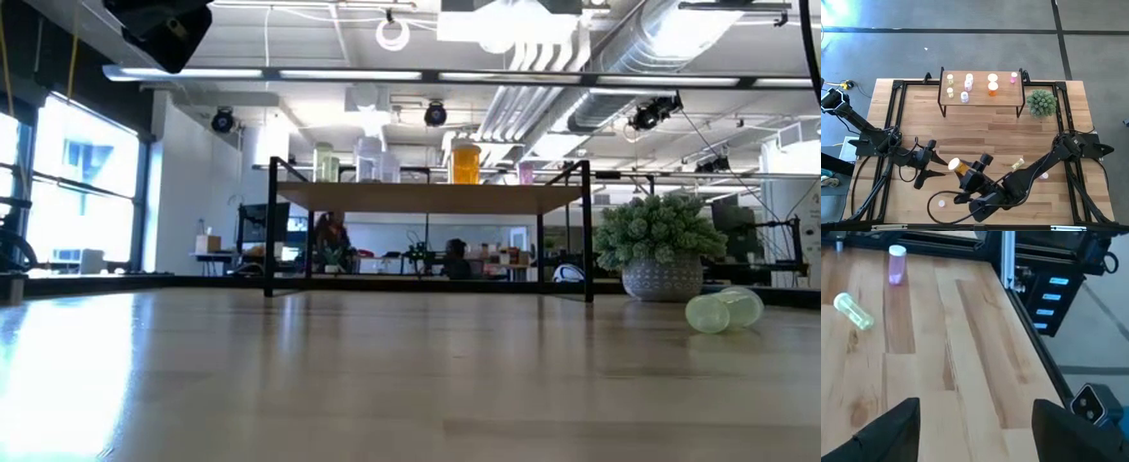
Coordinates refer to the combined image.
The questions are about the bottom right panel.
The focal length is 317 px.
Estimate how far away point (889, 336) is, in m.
0.436
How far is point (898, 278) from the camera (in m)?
0.536
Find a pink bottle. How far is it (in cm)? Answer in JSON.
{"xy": [897, 263], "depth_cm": 51.6}
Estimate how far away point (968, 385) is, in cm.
39.8
